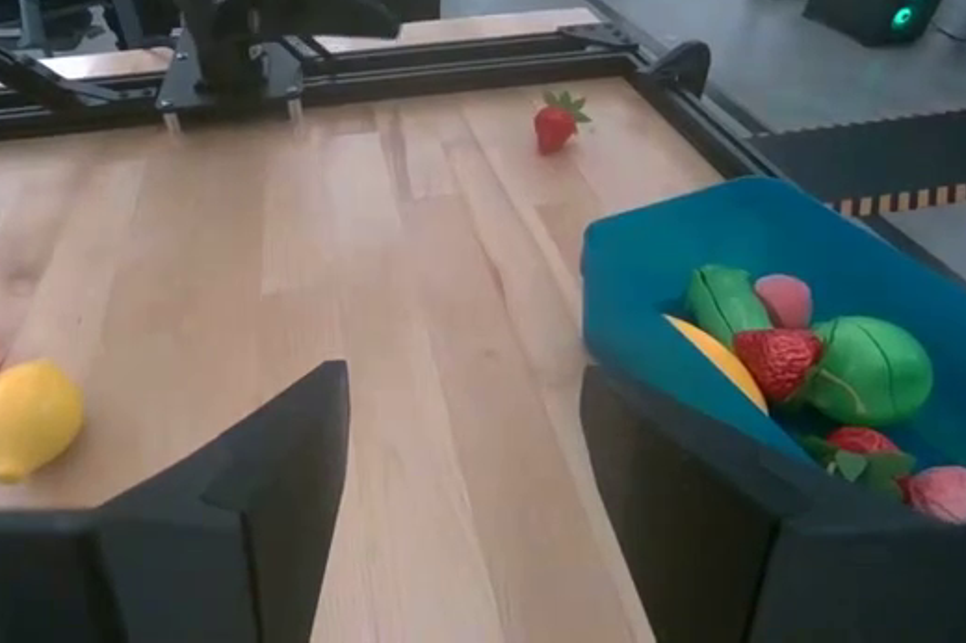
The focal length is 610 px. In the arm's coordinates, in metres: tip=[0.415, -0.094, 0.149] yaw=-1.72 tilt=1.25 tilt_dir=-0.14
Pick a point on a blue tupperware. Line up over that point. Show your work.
Blue tupperware: pixel (751, 223)
Going straight down, the gripper lands: below the picture
Gap right in the picture ≈ 0.176 m
Gap up in the picture ≈ 0.215 m
Picture right, in the arm's axes = (cos(yaw), sin(yaw)) = (cos(-1.72), sin(-1.72)) = (-0.149, -0.989)
Picture up, in the arm's axes = (-sin(yaw), cos(yaw)) = (0.989, -0.149)
Move = gap right × picture right + gap up × picture up = 0.176 × (-0.149, -0.989) + 0.215 × (0.989, -0.149) = (0.186, -0.206) m
New position = tip + move = (0.415, -0.094) + (0.186, -0.206) = (0.601, -0.300) m
Distance to move = √(0.186² + (-0.206)²) = 0.278 m
Lined up before the move (within 0.02 m)? 0.278 ≥ 0.02, so no
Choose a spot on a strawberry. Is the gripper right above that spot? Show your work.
Strawberry: pixel (556, 119)
Going straight down, the gripper lands: below the picture
Gap right in the picture ≈ 0.099 m
Gap up in the picture ≈ 0.378 m
Picture right, in the arm's axes = (cos(yaw), sin(yaw)) = (cos(-1.72), sin(-1.72)) = (-0.149, -0.989)
Picture up, in the arm's axes = (-sin(yaw), cos(yaw)) = (0.989, -0.149)
Move = gap right × picture right + gap up × picture up = 0.099 × (-0.149, -0.989) + 0.378 × (0.989, -0.149) = (0.359, -0.154) m
New position = tip + move = (0.415, -0.094) + (0.359, -0.154) = (0.774, -0.248) m
Distance to move = √(0.359² + (-0.154)²) = 0.391 m
Lined up (within 0.02 m)? 0.391 ≥ 0.02, so no
